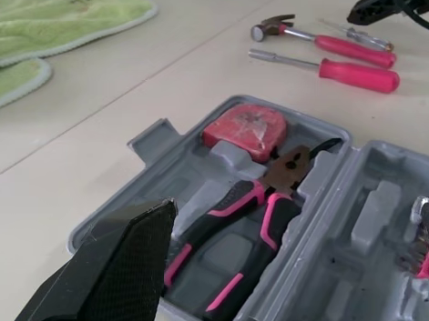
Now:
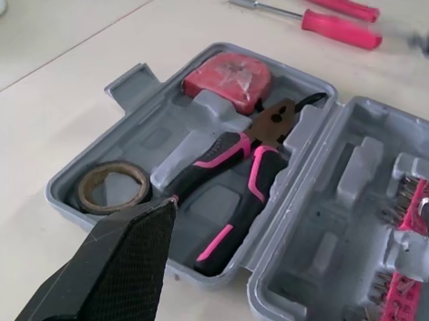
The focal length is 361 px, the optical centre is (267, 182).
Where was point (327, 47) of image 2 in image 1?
[344, 93]
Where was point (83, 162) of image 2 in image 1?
[104, 213]
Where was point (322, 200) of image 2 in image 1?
[336, 247]
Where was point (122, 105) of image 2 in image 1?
[143, 158]
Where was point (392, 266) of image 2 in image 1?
[409, 318]
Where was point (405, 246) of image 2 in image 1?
[425, 296]
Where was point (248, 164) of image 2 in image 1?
[262, 211]
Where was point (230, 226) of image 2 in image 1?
[241, 275]
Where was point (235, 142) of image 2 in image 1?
[249, 190]
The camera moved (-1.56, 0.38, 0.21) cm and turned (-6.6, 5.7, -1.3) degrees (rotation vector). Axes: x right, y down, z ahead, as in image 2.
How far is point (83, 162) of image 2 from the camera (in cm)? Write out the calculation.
In image 1: (104, 213)
Lens distortion: small
Without the rotation = (104, 213) rotated by (6.6, -5.7, 1.3) degrees = (59, 168)
Disparity in x = 59 - 83 = -24 px
Pixels from centre = 59 - 267 = -208 px
Depth = (focal length × move right - pixels from centre × move ahead) / disparity = (361 × (-1.56) - (-208) × 0.21) / (-24) = (-563.16 - (-43.68)) / (-24) = -519.48 / (-24) = 21.6 cm
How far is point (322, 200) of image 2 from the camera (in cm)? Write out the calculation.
In image 1: (336, 247)
Lens distortion: small
Without the rotation = (336, 247) rotated by (6.6, -5.7, 1.3) degrees = (298, 205)
Disparity in x = 298 - 322 = -24 px
Pixels from centre = 298 - 267 = 31 px
Depth = (focal length × move right - pixels from centre × move ahead) / disparity = (361 × (-1.56) - 31 × 0.21) / (-24) = (-563.16 - 6.51) / (-24) = -569.67 / (-24) = 23.7 cm
